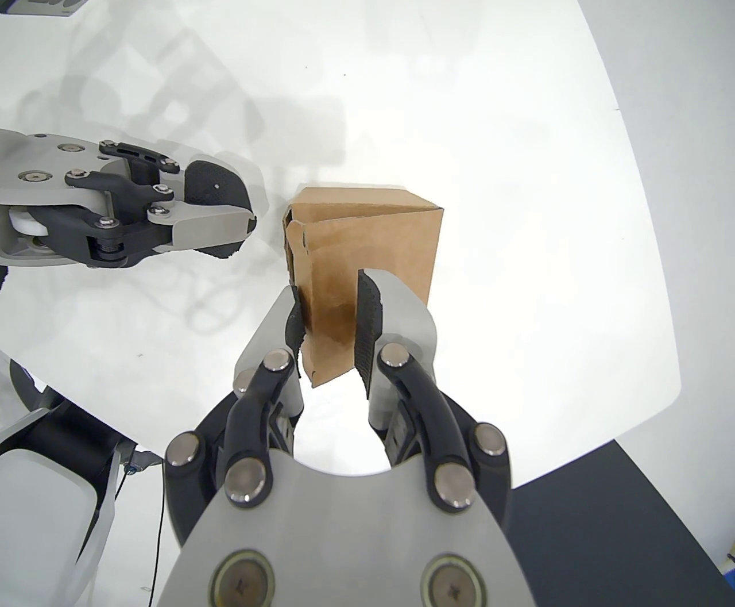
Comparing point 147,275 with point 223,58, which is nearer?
point 223,58

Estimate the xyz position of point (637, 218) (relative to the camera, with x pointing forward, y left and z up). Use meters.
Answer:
(0.221, -0.249, 0.069)

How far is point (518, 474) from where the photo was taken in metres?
0.388

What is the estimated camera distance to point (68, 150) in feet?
0.426

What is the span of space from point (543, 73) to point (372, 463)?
0.439m

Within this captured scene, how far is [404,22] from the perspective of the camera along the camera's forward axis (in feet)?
0.540

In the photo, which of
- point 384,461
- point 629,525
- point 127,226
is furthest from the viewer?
point 629,525

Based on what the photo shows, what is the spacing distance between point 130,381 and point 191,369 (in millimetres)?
72

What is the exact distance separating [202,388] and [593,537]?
3.292ft

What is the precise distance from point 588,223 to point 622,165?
50 mm

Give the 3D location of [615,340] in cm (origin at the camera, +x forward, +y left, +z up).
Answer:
(28.2, -28.6, -4.8)

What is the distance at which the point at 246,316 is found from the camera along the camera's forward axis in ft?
0.857

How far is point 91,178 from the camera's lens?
112 mm

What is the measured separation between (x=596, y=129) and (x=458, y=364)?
237mm

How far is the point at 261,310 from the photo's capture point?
0.849ft

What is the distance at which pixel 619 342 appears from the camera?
28.3 centimetres

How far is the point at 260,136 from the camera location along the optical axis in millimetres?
194

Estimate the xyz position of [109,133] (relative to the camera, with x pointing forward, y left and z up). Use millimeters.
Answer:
(189, 179, 119)

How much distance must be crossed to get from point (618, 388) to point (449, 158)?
0.353 meters

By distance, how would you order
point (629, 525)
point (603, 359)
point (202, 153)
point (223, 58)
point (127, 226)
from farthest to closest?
point (629, 525)
point (603, 359)
point (202, 153)
point (223, 58)
point (127, 226)

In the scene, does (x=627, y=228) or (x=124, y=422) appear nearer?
(x=627, y=228)

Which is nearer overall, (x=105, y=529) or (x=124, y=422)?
(x=124, y=422)

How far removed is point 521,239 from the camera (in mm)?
231
